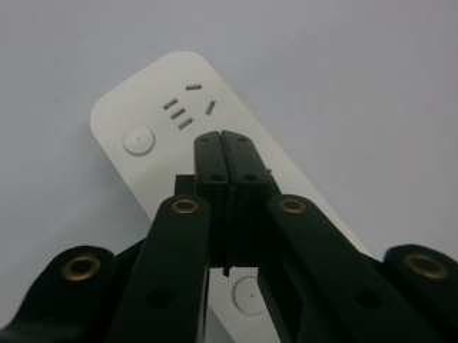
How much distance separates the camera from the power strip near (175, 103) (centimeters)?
15.1

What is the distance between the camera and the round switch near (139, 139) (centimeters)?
14.5

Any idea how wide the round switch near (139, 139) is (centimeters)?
1.4

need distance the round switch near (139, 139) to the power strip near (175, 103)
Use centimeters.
2.5

